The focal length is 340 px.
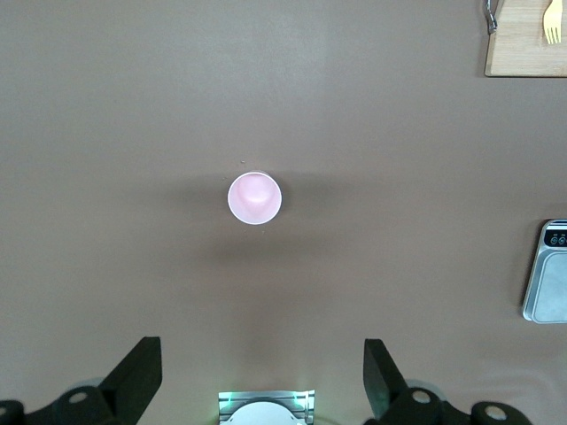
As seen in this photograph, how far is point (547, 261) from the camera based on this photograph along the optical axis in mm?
607

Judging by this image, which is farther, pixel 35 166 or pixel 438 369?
pixel 438 369

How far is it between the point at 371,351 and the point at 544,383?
2.770 ft

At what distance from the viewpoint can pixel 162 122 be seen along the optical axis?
0.531 metres

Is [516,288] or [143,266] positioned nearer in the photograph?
[143,266]

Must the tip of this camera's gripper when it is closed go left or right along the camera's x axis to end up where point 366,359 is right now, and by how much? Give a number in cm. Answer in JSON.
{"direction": "right", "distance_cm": 4.4}

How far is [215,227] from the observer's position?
588 mm

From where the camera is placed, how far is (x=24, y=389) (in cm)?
66.5

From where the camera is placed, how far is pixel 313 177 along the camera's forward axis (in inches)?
22.47

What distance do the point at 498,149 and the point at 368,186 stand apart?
0.226 m

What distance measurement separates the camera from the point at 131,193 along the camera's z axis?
1.842 feet

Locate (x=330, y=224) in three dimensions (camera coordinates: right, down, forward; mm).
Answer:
(77, 14, 597)

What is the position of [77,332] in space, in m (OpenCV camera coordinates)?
(-0.389, 0.216, 0.634)

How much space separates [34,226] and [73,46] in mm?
296

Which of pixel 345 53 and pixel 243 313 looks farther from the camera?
pixel 243 313

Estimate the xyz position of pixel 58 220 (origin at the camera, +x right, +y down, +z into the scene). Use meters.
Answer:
(-0.380, 0.008, 0.568)

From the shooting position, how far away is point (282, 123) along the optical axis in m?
0.541

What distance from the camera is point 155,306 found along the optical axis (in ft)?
2.056

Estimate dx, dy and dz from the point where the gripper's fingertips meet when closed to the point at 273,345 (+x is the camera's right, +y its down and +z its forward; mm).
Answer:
(-15, 189, 502)

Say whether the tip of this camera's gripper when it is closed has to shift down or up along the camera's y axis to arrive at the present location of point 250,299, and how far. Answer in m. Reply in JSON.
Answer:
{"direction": "down", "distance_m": 0.091}

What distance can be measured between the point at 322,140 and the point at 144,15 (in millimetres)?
314

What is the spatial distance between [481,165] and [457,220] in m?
0.101

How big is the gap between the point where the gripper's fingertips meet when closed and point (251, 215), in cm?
39.3

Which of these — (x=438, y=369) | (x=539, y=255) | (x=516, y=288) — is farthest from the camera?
(x=438, y=369)

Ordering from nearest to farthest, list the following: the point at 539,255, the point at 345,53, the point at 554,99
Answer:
1. the point at 345,53
2. the point at 554,99
3. the point at 539,255

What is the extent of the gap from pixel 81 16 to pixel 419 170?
562mm

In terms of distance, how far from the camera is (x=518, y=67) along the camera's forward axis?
1.757ft
